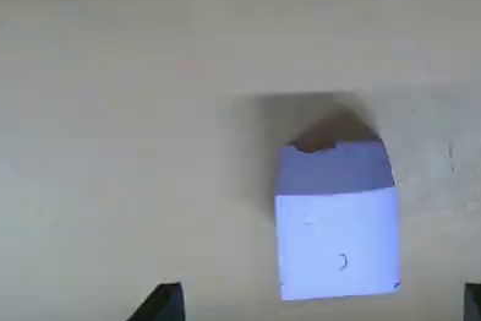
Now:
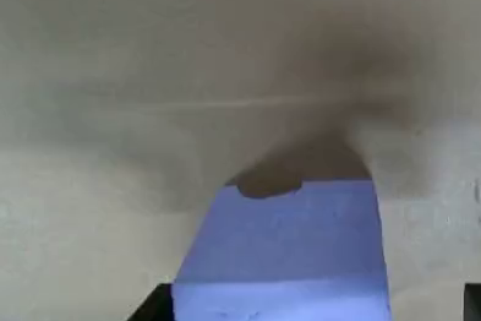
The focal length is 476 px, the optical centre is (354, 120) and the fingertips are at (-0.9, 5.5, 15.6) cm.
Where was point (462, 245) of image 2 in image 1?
[441, 185]
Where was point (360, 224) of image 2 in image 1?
[379, 166]
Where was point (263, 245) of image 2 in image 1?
[322, 178]
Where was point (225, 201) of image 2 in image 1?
[289, 155]
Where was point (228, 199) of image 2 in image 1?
[290, 153]
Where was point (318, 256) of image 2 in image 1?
[357, 182]
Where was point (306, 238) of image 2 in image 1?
[347, 174]
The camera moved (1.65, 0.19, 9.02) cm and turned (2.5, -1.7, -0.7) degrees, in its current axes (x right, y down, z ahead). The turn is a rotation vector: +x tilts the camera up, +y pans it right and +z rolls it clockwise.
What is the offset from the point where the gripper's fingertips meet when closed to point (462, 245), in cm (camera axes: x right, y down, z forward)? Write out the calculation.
Match in image 1: (441, 185)
Lens distortion: small
Corrected for the turn = (441, 185) rotated by (-2.5, 1.7, 0.7) degrees = (455, 208)
Parallax in y = 208 - 245 = -37 px
Pixels from centre = 208 - 120 = 88 px
Depth = (focal length * move down - pixels from centre * move ahead) / parallax = (476 * 0.19 - 88 * 9.02) / (-37) = (90.44 - 793.76) / (-37) = -703.32 / (-37) = 19.0 cm
Right of the camera = (x - centre x) * depth / focal length = (462 - 354) * 19.0 / 476 = 4.3 cm
Down from the camera = (y - centre y) * depth / focal length = (245 - 120) * 19.0 / 476 = 5.0 cm
Offset = (right, down, depth) - fingertips = (4.3, 5.0, 19.0) - (-0.9, 5.5, 15.6) = (5.2, -0.5, 3.4) cm
Between the fingers? no
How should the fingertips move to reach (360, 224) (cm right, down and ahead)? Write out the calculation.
Match in image 1: (379, 166)
Lens distortion: small
Corrected for the turn = (379, 166) rotated by (-2.5, 1.7, 0.7) degrees = (393, 188)
Parallax in y = 188 - 224 = -36 px
Pixels from centre = 188 - 120 = 68 px
Depth = (focal length * move down - pixels from centre * move ahead) / parallax = (476 * 0.19 - 68 * 9.02) / (-36) = (90.44 - 613.36) / (-36) = -522.92 / (-36) = 14.5 cm
Right of the camera = (x - centre x) * depth / focal length = (360 - 354) * 14.5 / 476 = 0.2 cm
Down from the camera = (y - centre y) * depth / focal length = (224 - 120) * 14.5 / 476 = 3.2 cm
Offset = (right, down, depth) - fingertips = (0.2, 3.2, 14.5) - (-0.9, 5.5, 15.6) = (1.1, -2.3, -1.1) cm
Between the fingers? no
